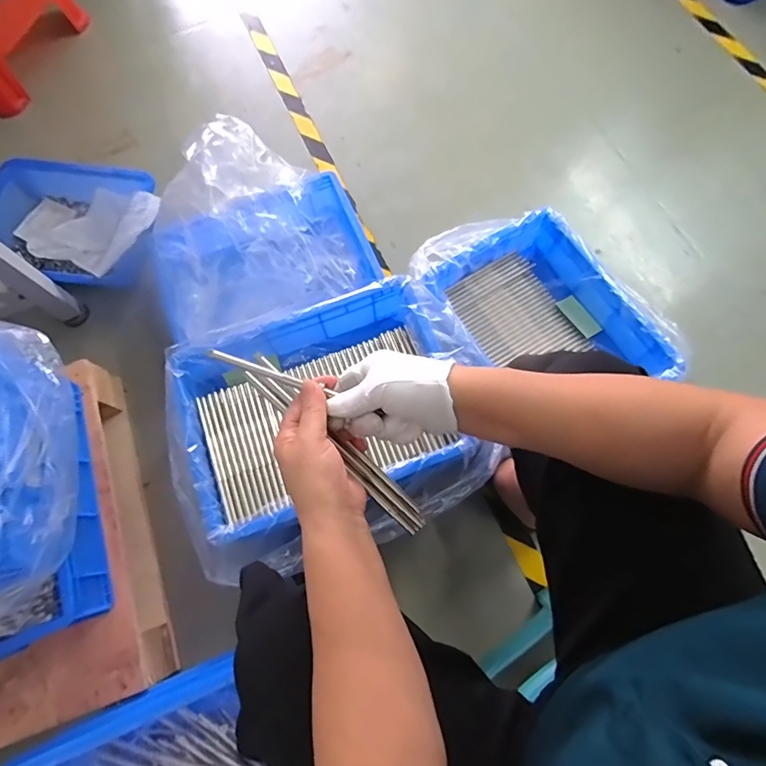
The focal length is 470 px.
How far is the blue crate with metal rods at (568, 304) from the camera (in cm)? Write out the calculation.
Opposite edges: (436, 327), (678, 346)
True span ≈ 46.8 cm
Span in the image = √((678 − 436)² + (346 − 327)²) = 243 px
Distance = focal length × true span ÷ span in the image = 470 × 46.8 ÷ 243 = 90.5 cm
